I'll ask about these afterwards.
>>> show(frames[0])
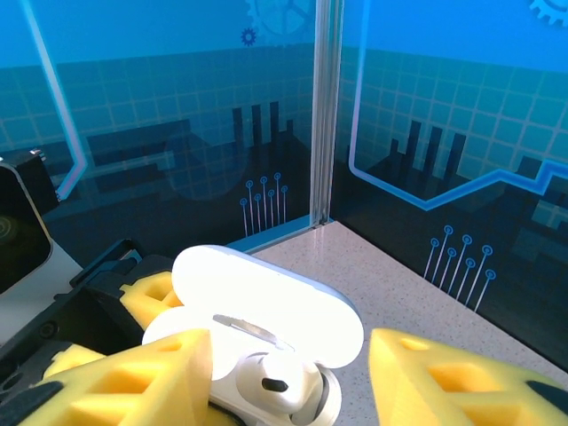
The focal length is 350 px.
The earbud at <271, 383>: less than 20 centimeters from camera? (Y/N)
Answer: Y
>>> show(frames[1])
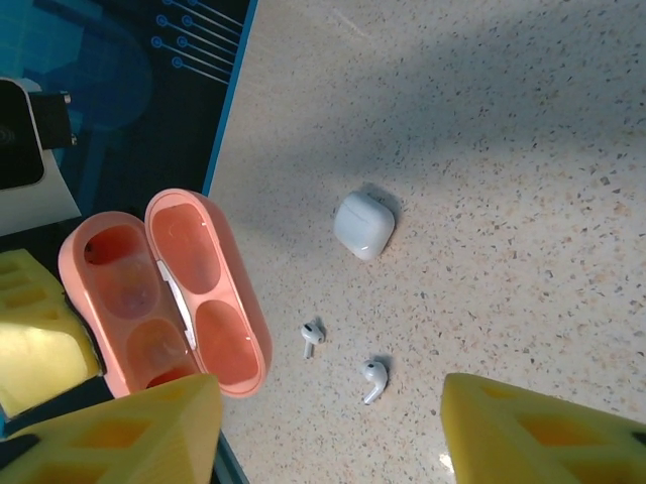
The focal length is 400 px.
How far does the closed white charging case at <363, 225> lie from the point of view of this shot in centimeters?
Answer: 30.2 centimeters
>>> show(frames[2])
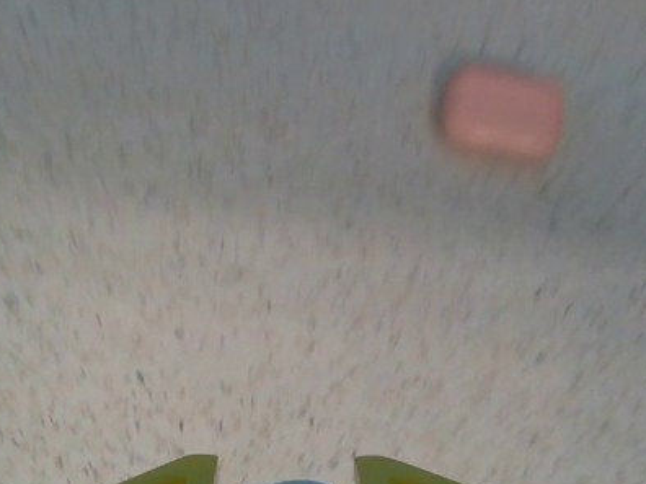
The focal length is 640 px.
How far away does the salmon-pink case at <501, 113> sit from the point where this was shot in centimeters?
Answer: 31.8 centimeters
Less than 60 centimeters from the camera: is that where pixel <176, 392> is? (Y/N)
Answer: Y
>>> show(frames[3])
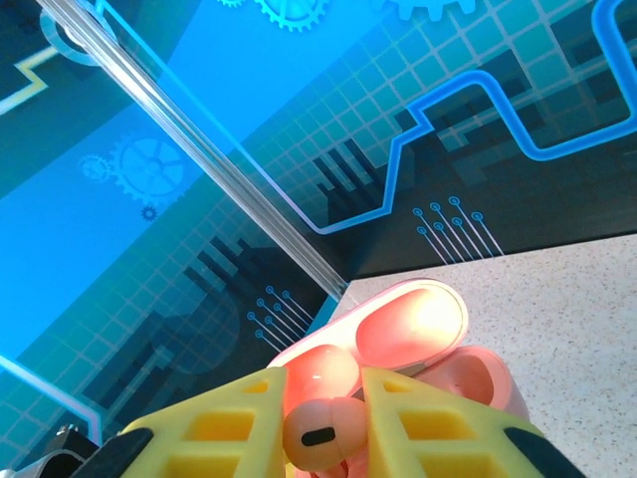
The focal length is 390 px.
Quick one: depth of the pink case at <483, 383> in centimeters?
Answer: 9.4 centimeters
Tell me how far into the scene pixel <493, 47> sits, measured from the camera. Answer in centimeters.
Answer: 43.4 centimeters
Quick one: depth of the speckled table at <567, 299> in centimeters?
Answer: 49.5 centimeters
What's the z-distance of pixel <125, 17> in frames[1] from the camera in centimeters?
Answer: 64.6 centimeters
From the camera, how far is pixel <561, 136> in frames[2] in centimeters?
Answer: 34.1 centimeters
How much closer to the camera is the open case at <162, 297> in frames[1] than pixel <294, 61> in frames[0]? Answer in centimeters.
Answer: 59.3 centimeters
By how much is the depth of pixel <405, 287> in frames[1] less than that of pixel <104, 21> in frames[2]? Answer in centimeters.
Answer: 5.0 centimeters
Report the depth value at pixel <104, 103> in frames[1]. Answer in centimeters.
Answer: 65.6 centimeters
